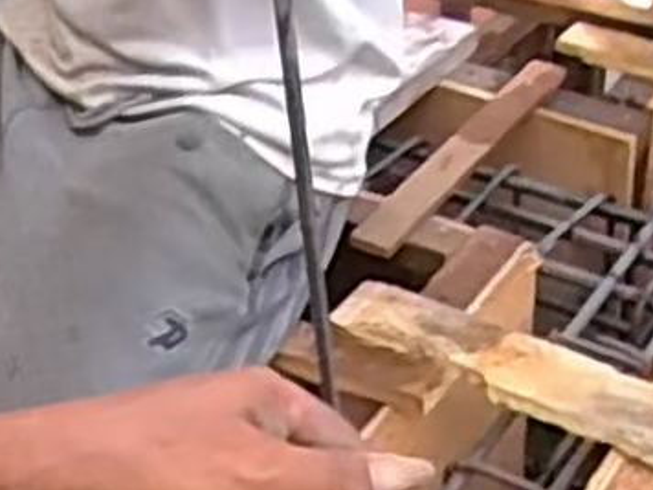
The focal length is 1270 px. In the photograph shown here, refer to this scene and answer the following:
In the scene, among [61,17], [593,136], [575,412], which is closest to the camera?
[575,412]

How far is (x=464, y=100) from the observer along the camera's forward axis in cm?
127.1

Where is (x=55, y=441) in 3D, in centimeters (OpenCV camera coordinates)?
(-8.5, 6.2, 41.1)

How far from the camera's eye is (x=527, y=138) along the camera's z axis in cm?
123.4

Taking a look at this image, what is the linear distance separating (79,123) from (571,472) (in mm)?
450

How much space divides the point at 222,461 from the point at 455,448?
0.530 m

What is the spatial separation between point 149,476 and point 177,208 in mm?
500

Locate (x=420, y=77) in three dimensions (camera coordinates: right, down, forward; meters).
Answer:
(0.094, -0.166, 1.264)

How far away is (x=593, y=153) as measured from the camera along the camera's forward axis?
1.210 metres

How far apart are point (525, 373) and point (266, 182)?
0.233 meters

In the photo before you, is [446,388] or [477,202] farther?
[477,202]

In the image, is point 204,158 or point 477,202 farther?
point 477,202

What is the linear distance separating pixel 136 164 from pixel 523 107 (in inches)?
17.68

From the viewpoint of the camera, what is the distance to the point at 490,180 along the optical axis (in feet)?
3.954

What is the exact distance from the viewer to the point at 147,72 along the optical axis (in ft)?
3.171

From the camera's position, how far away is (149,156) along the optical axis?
914mm

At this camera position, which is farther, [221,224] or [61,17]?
[61,17]

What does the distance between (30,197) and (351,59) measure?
0.260m

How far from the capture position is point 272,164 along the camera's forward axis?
924 mm

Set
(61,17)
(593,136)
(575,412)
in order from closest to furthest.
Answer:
(575,412) → (61,17) → (593,136)

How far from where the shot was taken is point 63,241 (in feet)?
2.979

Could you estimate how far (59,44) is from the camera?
1.014 meters

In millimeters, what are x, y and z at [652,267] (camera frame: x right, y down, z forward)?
(292, 20, 1125)
